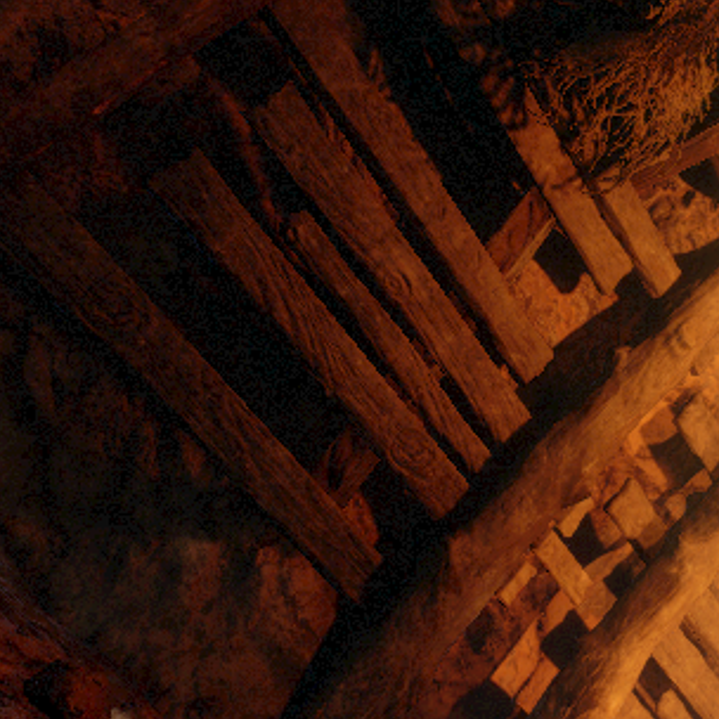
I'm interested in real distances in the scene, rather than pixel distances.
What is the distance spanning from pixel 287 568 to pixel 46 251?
5.30 ft

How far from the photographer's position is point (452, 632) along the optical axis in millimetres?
3469

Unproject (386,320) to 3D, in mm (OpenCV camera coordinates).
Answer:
(148, -182, 3535)

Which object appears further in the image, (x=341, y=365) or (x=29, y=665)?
(x=341, y=365)

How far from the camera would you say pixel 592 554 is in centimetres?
473

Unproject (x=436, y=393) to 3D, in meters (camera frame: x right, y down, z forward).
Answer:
(0.39, 0.16, 3.66)

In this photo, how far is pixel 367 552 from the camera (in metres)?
3.57

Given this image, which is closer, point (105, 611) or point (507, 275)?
point (105, 611)

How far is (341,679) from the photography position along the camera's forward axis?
337 centimetres

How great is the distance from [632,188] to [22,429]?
3184 millimetres

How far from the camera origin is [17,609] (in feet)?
9.12

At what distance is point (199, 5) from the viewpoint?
2.95 meters

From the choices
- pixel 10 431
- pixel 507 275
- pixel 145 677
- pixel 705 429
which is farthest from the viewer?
pixel 705 429

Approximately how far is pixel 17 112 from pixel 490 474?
250 cm

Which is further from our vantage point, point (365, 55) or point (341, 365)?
point (365, 55)

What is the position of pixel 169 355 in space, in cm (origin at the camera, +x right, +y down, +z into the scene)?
(-72, -2, 320)

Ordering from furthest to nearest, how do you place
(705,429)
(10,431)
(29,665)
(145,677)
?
1. (705,429)
2. (10,431)
3. (145,677)
4. (29,665)

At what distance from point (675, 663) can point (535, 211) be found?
293 cm

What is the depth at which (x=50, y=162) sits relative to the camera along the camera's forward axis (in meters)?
3.50

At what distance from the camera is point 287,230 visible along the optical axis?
335 cm

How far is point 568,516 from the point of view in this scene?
4.01 meters

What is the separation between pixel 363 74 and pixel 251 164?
67cm

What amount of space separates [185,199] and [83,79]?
55 cm
